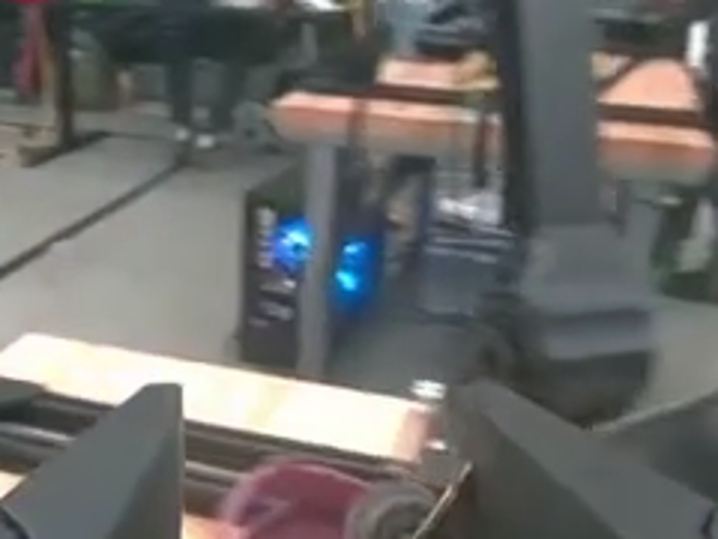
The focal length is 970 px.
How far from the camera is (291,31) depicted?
4086 millimetres

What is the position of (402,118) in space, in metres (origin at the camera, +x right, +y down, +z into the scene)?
(0.071, -0.272, 1.767)

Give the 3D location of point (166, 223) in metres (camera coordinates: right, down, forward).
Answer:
(-0.736, -0.175, 3.594)

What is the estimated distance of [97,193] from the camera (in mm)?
3927

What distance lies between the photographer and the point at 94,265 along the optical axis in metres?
3.143

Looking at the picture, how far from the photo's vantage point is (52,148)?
14.309 ft

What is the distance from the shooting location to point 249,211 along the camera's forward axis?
257.7 centimetres

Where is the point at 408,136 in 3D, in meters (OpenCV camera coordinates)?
(0.081, -0.240, 1.768)

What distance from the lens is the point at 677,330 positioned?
2897mm

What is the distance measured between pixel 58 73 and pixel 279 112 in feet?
9.422

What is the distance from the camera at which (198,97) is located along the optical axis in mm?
4362

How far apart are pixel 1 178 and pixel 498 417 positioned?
4.271m

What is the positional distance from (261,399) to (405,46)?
1509mm

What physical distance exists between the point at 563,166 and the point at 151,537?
0.440 metres

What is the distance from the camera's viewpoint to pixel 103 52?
460.7cm

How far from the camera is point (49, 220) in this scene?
3556 mm
